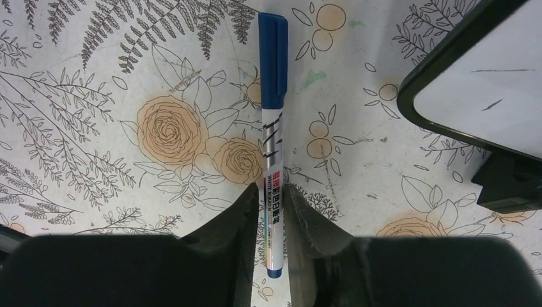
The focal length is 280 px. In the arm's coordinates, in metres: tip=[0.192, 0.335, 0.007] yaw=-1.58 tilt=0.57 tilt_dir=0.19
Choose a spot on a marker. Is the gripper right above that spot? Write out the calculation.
Marker: pixel (271, 22)
Spot straight below the gripper: (272, 190)
Offset right in the image ~ 0.001 m
Offset up in the image ~ 0.082 m
Image right, in the arm's axes = (cos(yaw), sin(yaw)) = (cos(-1.58), sin(-1.58)) = (-0.009, -1.000)
Image up, in the arm's axes = (-sin(yaw), cos(yaw)) = (1.000, -0.009)
Move = offset right * image right + offset up * image up = 0.001 * (-0.009, -1.000) + 0.082 * (1.000, -0.009) = (0.082, -0.002) m
Goal = tip + move = (0.192, 0.335) + (0.082, -0.002) = (0.274, 0.333) m
Distance to move = sqrt(0.082**2 + (-0.002)**2) = 0.082 m
Lined up (within 0.02 m)? 0.082 >= 0.02, so no
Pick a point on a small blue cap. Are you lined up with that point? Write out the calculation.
Small blue cap: pixel (273, 273)
Spot straight below the gripper: (272, 190)
Offset right in the image ~ 0.000 m
Offset up in the image ~ -0.050 m
Image right, in the arm's axes = (cos(yaw), sin(yaw)) = (cos(-1.58), sin(-1.58)) = (-0.009, -1.000)
Image up, in the arm's axes = (-sin(yaw), cos(yaw)) = (1.000, -0.009)
Move = offset right * image right + offset up * image up = 0.000 * (-0.009, -1.000) + (-0.050) * (1.000, -0.009) = (-0.050, 0.000) m
Goal = tip + move = (0.192, 0.335) + (-0.050, 0.000) = (0.142, 0.335) m
Distance to move = sqrt((-0.050)**2 + 0.000**2) = 0.050 m
Lined up (within 0.02 m)? 0.050 >= 0.02, so no
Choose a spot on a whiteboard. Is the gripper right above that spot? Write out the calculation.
Whiteboard: pixel (480, 99)
Spot straight below the gripper: (272, 190)
Offset right in the image ~ 0.073 m
Offset up in the image ~ 0.054 m
Image right, in the arm's axes = (cos(yaw), sin(yaw)) = (cos(-1.58), sin(-1.58)) = (-0.009, -1.000)
Image up, in the arm's axes = (-sin(yaw), cos(yaw)) = (1.000, -0.009)
Move = offset right * image right + offset up * image up = 0.073 * (-0.009, -1.000) + 0.054 * (1.000, -0.009) = (0.053, -0.073) m
Goal = tip + move = (0.192, 0.335) + (0.053, -0.073) = (0.245, 0.262) m
Distance to move = sqrt(0.053**2 + (-0.073)**2) = 0.090 m
Lined up (within 0.02 m)? 0.090 >= 0.02, so no
